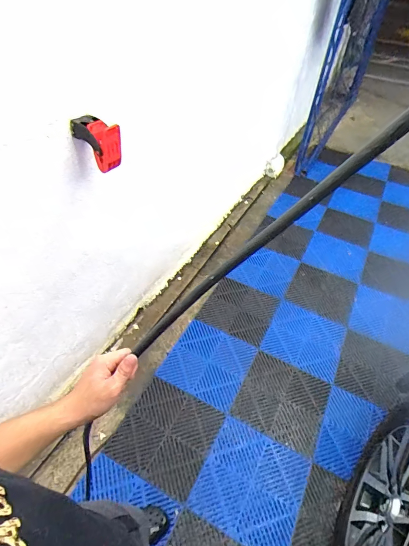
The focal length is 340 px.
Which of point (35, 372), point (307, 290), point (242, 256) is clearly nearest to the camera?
point (242, 256)

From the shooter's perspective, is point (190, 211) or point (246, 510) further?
point (190, 211)

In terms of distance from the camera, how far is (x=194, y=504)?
1252 mm

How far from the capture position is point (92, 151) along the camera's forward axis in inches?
39.38

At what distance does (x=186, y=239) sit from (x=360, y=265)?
4.165 ft

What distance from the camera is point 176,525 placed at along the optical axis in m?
1.202

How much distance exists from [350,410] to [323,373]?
201mm

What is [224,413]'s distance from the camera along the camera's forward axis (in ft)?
4.852

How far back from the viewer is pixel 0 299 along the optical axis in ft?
3.358

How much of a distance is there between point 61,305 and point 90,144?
58.9cm

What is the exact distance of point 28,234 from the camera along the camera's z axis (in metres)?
1.061

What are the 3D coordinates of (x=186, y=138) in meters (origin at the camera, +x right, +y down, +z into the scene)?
(-0.070, -0.512, 1.292)

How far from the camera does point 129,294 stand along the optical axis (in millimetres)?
1672

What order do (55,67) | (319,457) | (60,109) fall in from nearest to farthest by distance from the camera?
1. (55,67)
2. (60,109)
3. (319,457)

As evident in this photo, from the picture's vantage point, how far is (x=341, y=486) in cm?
132.2

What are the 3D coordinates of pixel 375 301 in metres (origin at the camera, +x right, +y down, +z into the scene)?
(0.977, 0.161, 1.945)

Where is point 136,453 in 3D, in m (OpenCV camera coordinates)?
(-0.269, 0.713, 1.345)

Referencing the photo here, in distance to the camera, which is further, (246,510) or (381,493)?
(246,510)

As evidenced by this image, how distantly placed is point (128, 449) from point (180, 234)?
40.55 inches

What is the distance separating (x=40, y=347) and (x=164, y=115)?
2.942ft

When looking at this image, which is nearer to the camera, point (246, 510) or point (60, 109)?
point (60, 109)

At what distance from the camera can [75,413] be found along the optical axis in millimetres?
476

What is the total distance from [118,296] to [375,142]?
143.0 cm
